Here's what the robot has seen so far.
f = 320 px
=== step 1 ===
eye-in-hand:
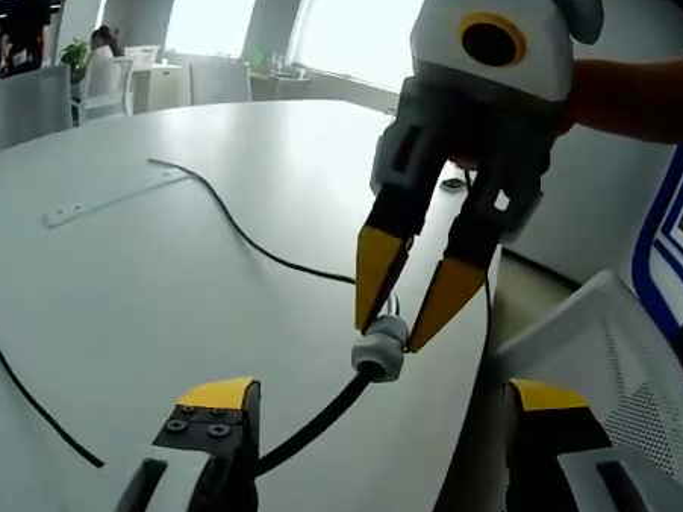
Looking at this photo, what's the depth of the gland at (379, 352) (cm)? 13
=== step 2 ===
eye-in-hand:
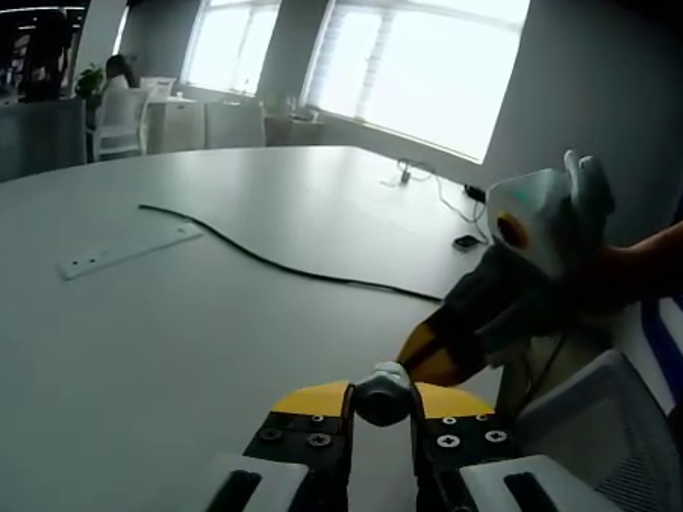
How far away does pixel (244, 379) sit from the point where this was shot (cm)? 33
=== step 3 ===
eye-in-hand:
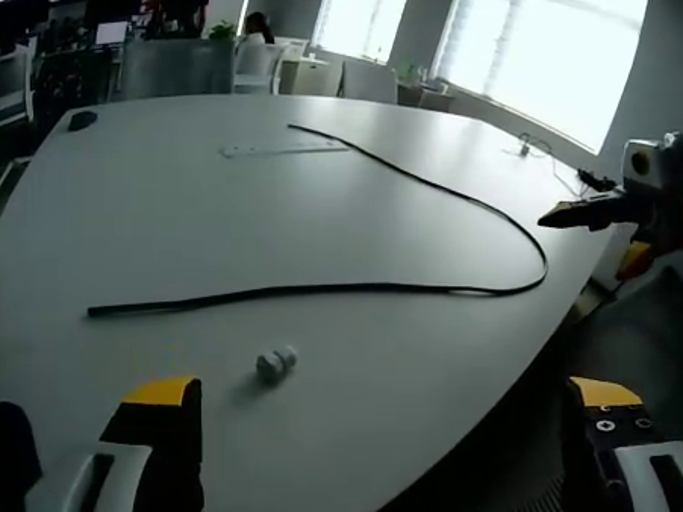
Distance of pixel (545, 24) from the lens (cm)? 171
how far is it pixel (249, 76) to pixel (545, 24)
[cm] 266
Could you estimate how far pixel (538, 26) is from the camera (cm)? 177
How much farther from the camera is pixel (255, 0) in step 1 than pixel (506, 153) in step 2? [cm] 61
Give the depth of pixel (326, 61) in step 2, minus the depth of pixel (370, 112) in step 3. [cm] 153
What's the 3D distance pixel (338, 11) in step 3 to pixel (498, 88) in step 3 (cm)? 306
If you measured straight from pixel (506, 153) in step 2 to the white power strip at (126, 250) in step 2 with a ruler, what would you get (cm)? 228
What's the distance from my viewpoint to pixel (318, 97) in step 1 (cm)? 264
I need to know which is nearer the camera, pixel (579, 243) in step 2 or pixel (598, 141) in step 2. pixel (579, 243) in step 2
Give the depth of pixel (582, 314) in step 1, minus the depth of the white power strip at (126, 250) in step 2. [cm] -21
